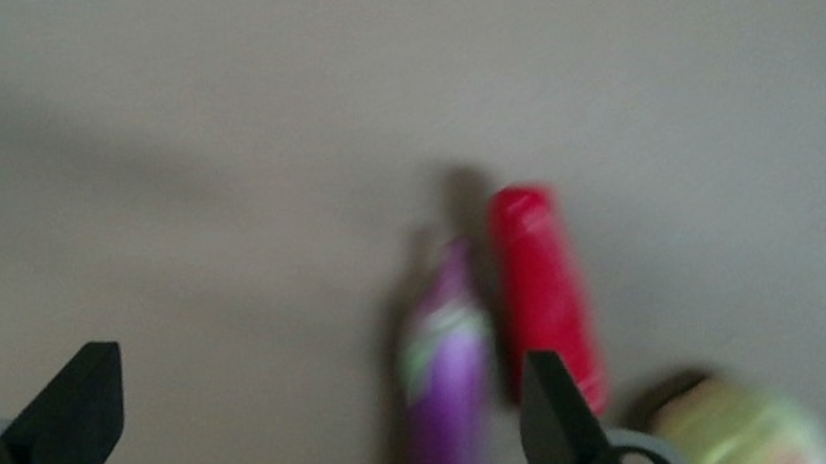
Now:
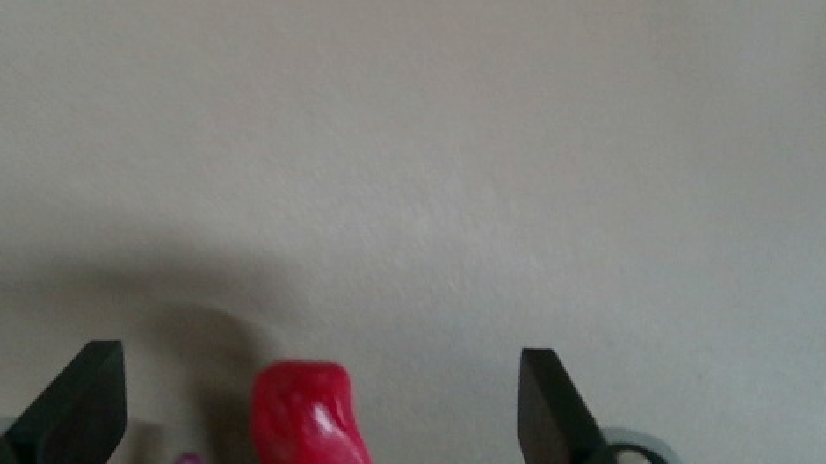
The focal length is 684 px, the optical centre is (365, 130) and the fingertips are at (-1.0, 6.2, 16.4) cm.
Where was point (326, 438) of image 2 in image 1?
[536, 228]
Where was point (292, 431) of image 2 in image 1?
[515, 227]
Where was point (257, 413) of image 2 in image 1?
[493, 216]
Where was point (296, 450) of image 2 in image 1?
[520, 236]
